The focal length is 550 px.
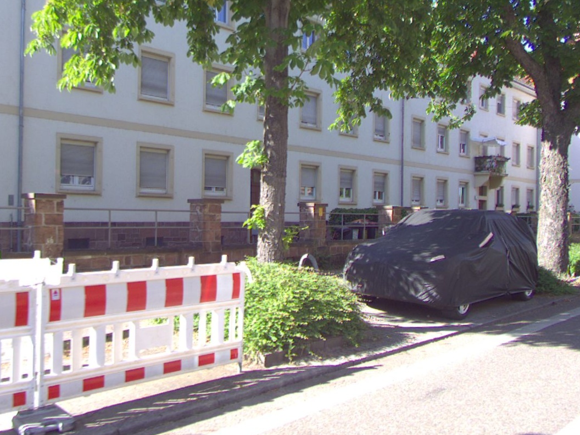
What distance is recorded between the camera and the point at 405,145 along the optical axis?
95.1 ft

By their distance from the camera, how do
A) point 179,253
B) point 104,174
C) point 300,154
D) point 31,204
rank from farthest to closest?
point 300,154 → point 104,174 → point 179,253 → point 31,204

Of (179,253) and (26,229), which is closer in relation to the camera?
(26,229)

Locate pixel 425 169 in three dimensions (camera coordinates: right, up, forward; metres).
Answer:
(7.04, 2.48, 30.63)

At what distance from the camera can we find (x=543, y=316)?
9.34 meters

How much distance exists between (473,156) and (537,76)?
21.5 metres

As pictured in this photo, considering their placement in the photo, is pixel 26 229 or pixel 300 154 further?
pixel 300 154

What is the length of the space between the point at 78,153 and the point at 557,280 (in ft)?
40.6

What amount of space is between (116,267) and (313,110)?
15.7 metres

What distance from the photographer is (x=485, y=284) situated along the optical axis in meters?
9.49

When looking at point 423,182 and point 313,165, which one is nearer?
point 313,165

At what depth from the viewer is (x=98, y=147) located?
15.7 meters

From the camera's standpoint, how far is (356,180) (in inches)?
1022

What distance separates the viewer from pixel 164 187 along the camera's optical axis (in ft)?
58.3

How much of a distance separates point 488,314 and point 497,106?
3113 centimetres

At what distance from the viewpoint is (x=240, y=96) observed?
23.9 ft

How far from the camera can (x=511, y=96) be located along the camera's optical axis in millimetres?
39112

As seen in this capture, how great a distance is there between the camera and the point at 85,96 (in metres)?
15.3

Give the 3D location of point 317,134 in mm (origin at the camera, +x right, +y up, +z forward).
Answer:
(1059, 3402, 23592)

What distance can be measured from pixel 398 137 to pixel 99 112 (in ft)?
55.8

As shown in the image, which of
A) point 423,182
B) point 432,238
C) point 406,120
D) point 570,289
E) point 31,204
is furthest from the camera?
point 423,182

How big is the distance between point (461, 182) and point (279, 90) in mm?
28941

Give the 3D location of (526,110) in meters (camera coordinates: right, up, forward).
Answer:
(7.67, 3.43, 19.59)
